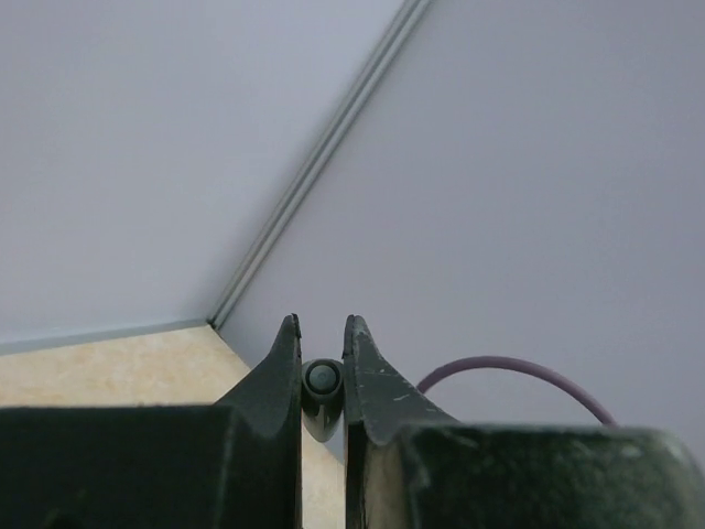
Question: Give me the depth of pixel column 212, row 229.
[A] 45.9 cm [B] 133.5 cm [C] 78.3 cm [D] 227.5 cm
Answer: C

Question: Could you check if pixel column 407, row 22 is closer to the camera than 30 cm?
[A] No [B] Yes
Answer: A

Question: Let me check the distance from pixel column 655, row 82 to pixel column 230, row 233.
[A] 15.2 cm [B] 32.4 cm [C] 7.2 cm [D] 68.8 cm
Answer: D

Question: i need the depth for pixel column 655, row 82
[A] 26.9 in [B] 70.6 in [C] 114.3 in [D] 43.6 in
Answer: A

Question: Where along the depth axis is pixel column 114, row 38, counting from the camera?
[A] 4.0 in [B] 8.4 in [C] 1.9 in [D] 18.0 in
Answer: D

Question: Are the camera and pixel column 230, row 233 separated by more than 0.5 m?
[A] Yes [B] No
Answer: A

